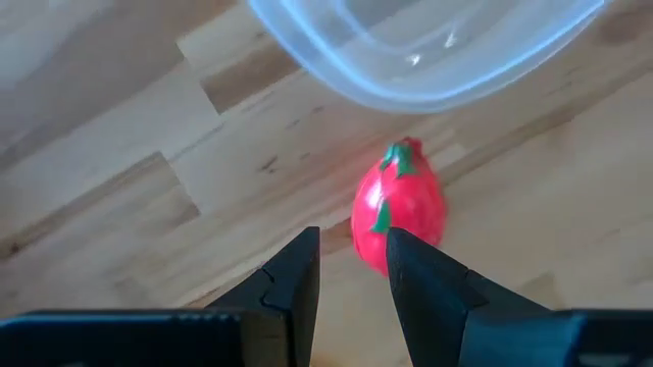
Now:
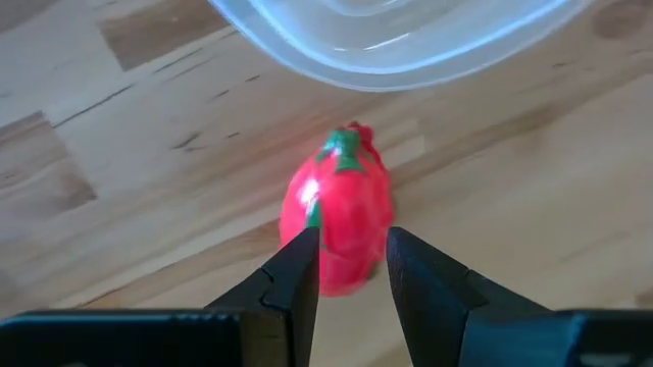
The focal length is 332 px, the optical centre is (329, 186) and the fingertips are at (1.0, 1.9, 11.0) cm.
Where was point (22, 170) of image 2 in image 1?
[144, 199]
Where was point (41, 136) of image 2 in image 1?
[159, 170]
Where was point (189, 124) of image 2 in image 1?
[269, 150]
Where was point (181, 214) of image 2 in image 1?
[266, 223]
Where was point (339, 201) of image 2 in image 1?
[402, 200]
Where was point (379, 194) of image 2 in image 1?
[432, 192]
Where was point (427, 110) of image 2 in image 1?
[462, 121]
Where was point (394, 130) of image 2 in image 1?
[436, 140]
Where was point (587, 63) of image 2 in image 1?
[596, 68]
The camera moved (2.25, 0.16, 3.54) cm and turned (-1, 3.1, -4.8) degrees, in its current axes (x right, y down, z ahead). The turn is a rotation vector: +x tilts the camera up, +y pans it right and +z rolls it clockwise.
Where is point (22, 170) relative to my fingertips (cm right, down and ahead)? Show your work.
Same point in image 1: (144, 199)
Lens distortion: small
Corrected for the turn = (144, 199) rotated by (1, -3.1, 4.8) degrees = (120, 177)
Disparity in x = 120 - 22 = 98 px
Pixels from centre = 120 - 329 = -209 px
Depth = (focal length * move right - pixels from centre * move ahead) / disparity = (332 * 2.25 - (-209) * 3.54) / 98 = (747 - (-739.86)) / 98 = 1486.86 / 98 = 15.2 cm
Right of the camera: about -14.3 cm
Down from the camera: about -0.7 cm
From the fingertips = (right, down, depth) - fingertips = (-14.3, -0.7, 15.2) - (1.0, 1.9, 11.0) = (-15.3, -2.6, 4.2) cm
Between the fingers? no
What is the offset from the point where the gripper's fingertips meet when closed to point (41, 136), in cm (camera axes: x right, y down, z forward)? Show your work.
Same point in image 1: (159, 170)
Lens distortion: small
Corrected for the turn = (159, 170) rotated by (1, -3.1, 4.8) degrees = (138, 148)
Disparity in x = 138 - 41 = 97 px
Pixels from centre = 138 - 329 = -191 px
Depth = (focal length * move right - pixels from centre * move ahead) / disparity = (332 * 2.25 - (-191) * 3.54) / 97 = (747 - (-676.14)) / 97 = 1423.14 / 97 = 14.7 cm
Right of the camera: about -13.0 cm
Down from the camera: about -2.3 cm
From the fingertips = (right, down, depth) - fingertips = (-13.0, -2.3, 14.7) - (1.0, 1.9, 11.0) = (-14.0, -4.2, 3.7) cm
Between the fingers? no
